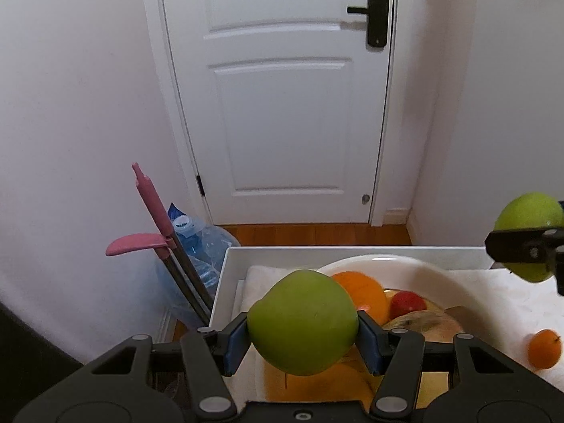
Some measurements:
toward the green apple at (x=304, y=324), the camera-relative depth direction for the white bowl at (x=395, y=272): closer
In distance from the camera, the red tomato at (x=404, y=302) compared with the green apple is farther.
from the camera's view, the green apple is, relative to the red tomato at (x=404, y=302), on the left.
Moving the white bowl at (x=395, y=272) over to the green apple requires a horizontal shift in the frame to the left.
